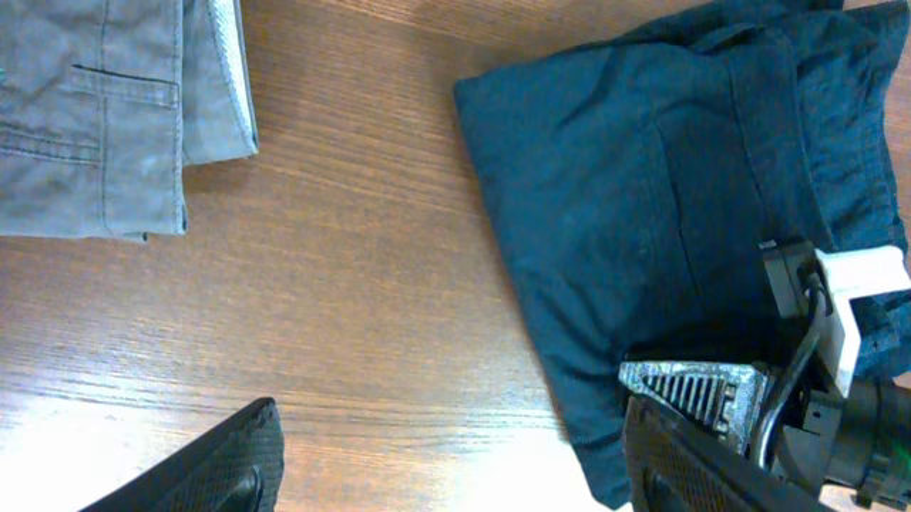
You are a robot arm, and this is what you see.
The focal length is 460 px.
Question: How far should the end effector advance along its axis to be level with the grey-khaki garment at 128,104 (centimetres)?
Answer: roughly 16.4 centimetres

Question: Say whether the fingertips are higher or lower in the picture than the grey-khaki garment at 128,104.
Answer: lower

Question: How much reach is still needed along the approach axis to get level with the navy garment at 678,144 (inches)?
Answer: roughly 9.4 inches

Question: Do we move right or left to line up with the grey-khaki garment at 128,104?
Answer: left

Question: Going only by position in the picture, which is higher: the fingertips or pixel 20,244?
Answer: pixel 20,244

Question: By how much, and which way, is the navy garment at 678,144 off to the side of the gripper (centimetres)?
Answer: right: 14.8 centimetres

